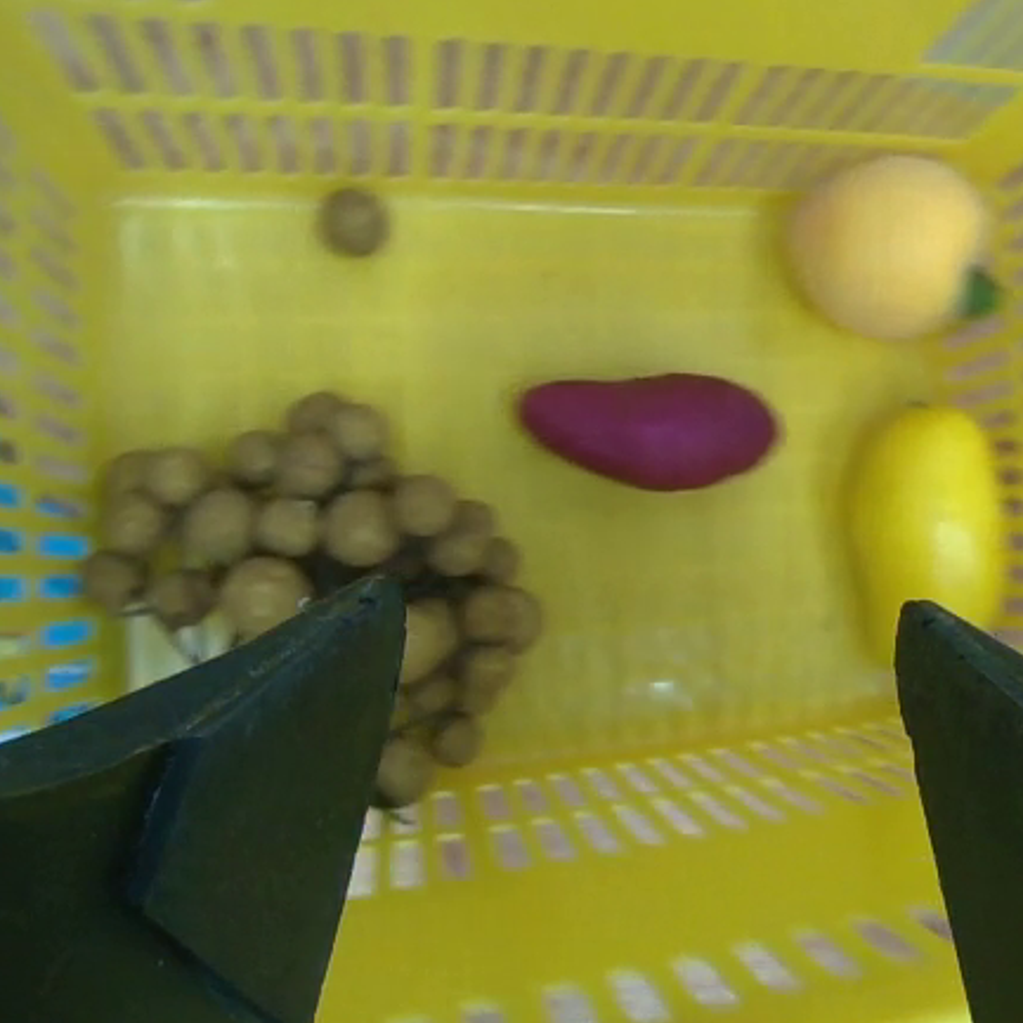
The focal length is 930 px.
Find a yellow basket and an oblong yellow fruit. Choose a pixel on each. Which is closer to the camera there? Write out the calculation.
Yellow basket: pixel (584, 105), depth ≈ 35.4 cm
Oblong yellow fruit: pixel (922, 494), depth ≈ 39.9 cm
Comparison: 35.4 < 39.9
Answer: yellow basket
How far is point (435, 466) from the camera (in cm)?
38.8
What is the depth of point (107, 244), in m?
0.359
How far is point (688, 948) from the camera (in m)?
0.232
